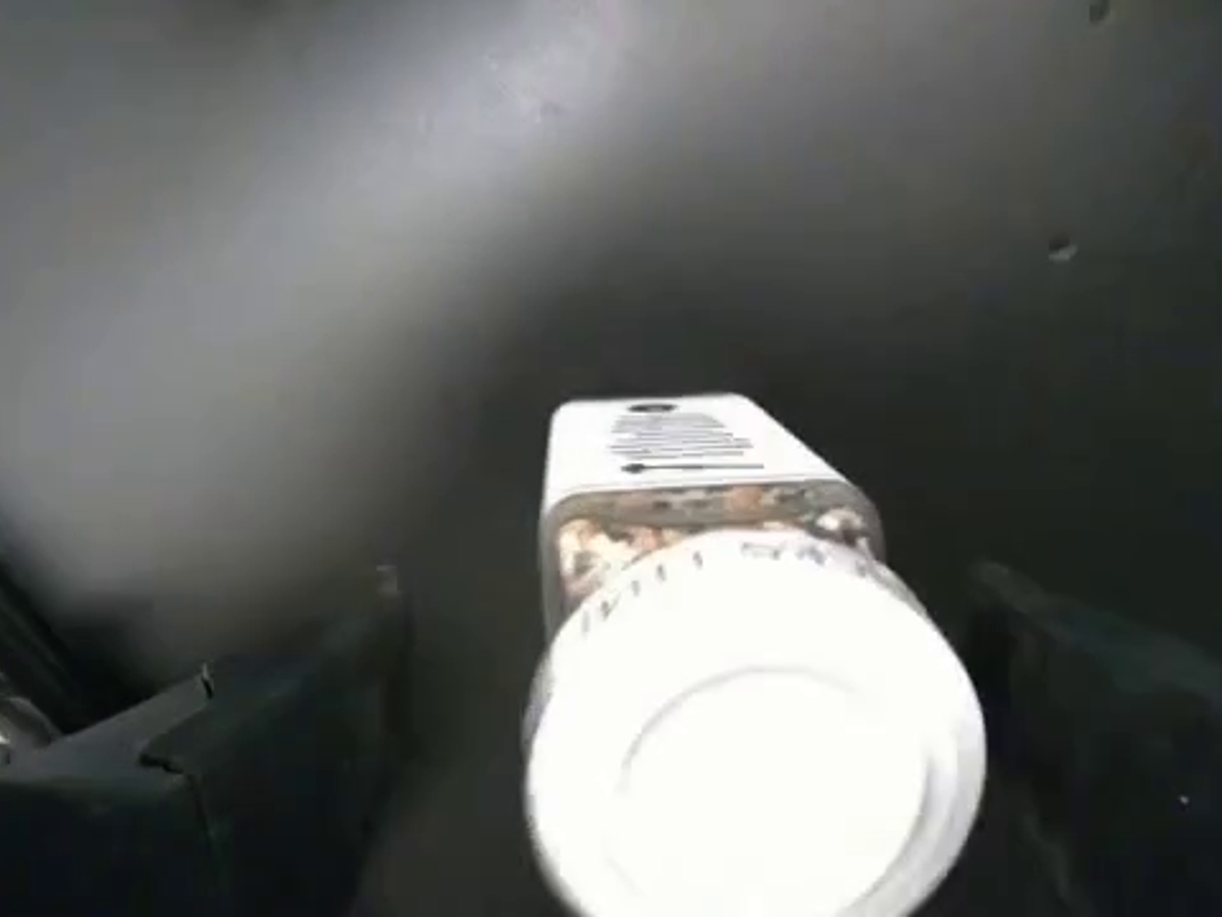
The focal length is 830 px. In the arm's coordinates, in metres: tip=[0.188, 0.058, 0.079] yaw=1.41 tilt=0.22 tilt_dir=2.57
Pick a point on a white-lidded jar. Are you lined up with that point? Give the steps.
White-lidded jar: pixel (754, 727)
Going straight down, the gripper lands at: (684, 610)
Gap right in the picture: about 0.001 m
Gap up in the picture: about -0.001 m
Picture right, in the arm's axes = (cos(yaw), sin(yaw)) = (cos(1.41), sin(1.41)) = (0.160, 0.987)
Picture up, in the arm's axes = (-sin(yaw), cos(yaw)) = (-0.987, 0.160)
Move = gap right * picture right + gap up * picture up = 0.001 * (0.160, 0.987) + (-0.001) * (-0.987, 0.160) = (0.001, 0.001) m
Target = tip + move = (0.188, 0.058) + (0.001, 0.001) = (0.189, 0.059) m
Distance to move = sqrt(0.001^2 + 0.001^2) = 0.001 m
Lined up (within 0.02 m)? 0.001 < 0.02, so yes
